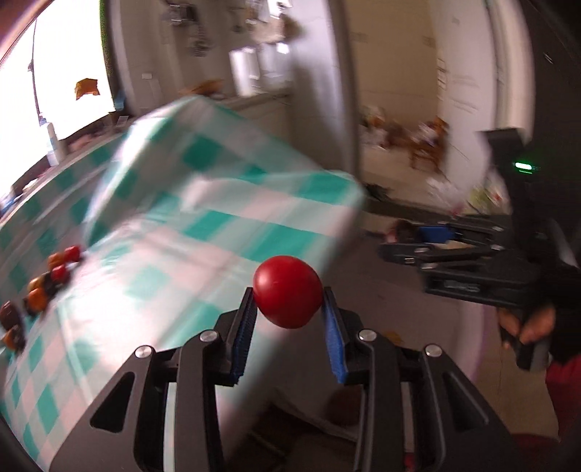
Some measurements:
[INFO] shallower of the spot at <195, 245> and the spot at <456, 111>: The spot at <195, 245>.
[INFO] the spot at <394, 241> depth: 18.7 centimeters.
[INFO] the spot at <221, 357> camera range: 6.9 centimeters.
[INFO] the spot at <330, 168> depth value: 127.0 centimeters.
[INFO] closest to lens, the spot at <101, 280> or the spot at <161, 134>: The spot at <101, 280>.
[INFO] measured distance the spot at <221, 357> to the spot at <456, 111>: 215.0 centimeters.
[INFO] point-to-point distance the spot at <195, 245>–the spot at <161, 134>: 24.0 centimeters.
